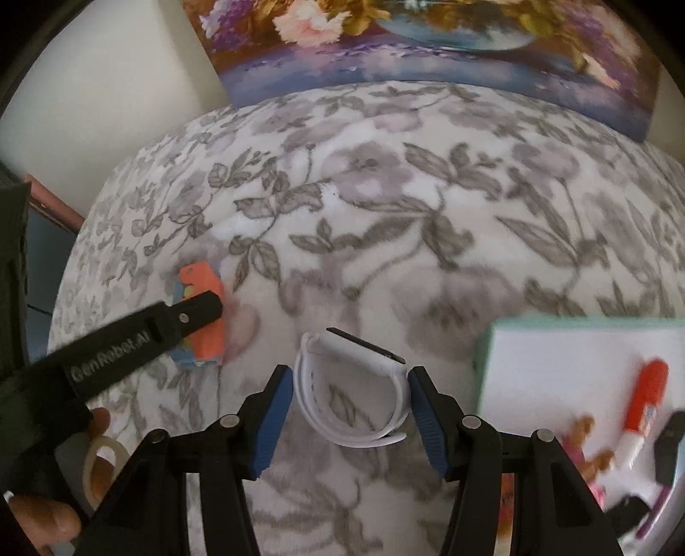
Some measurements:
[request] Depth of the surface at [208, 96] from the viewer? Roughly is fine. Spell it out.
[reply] thirty-one centimetres
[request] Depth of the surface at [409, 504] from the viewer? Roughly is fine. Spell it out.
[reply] eleven centimetres
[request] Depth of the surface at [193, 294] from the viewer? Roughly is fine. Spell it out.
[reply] fifteen centimetres
